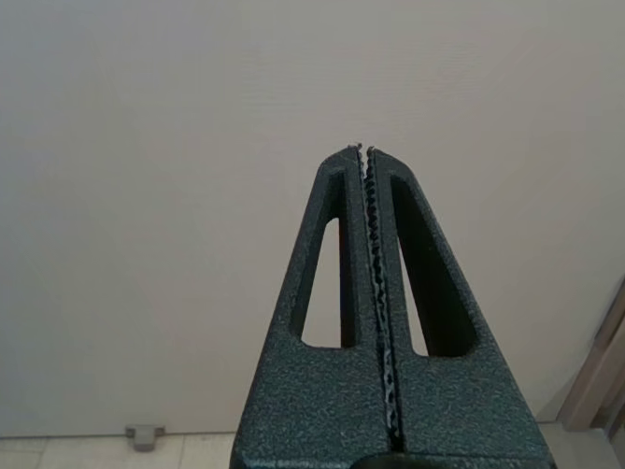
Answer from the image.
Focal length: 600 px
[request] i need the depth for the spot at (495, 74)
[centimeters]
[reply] 54.3cm
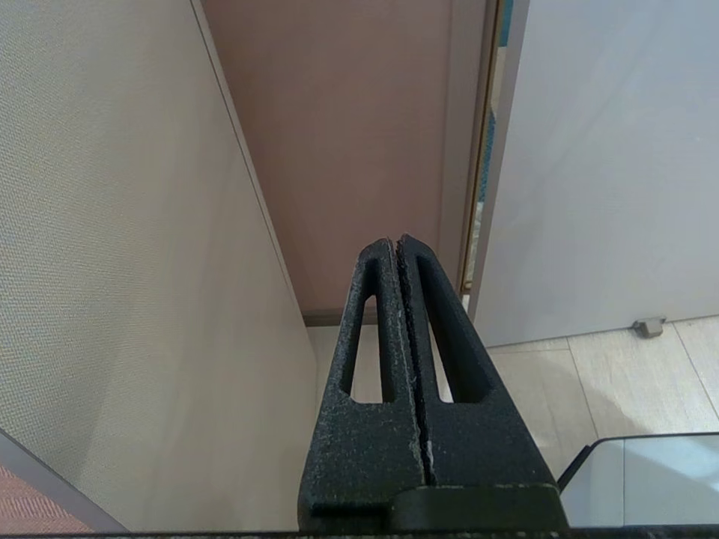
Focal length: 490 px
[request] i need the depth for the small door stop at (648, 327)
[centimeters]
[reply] 84.1cm
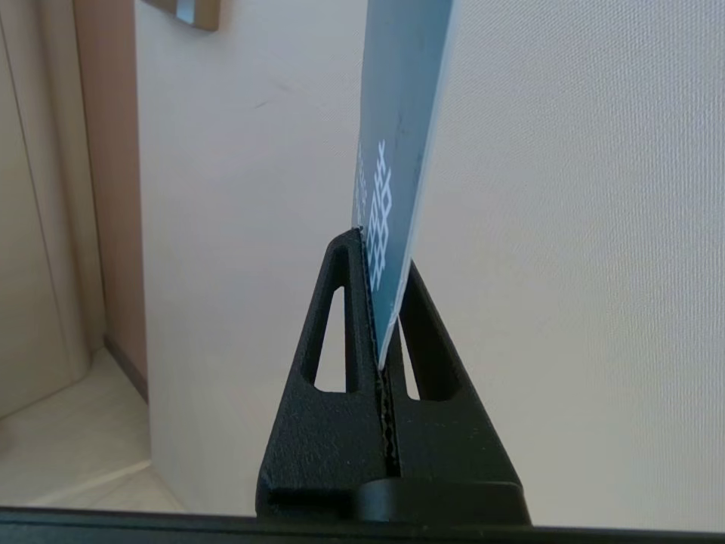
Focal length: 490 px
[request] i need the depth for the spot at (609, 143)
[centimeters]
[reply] 22.9cm
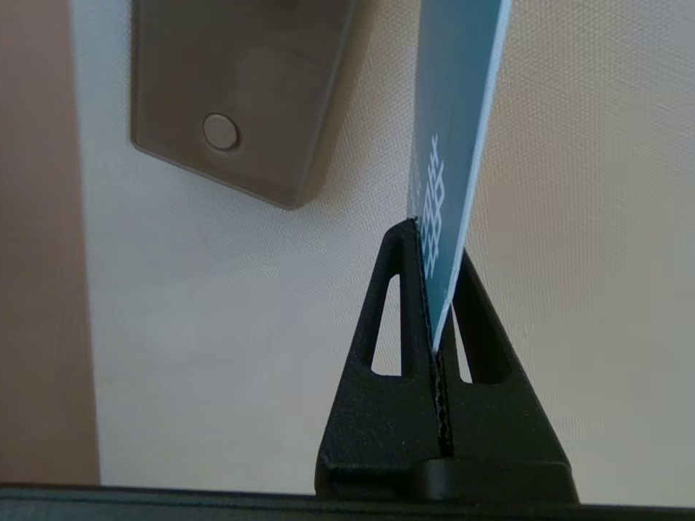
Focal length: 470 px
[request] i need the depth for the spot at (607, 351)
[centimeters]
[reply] 19.3cm
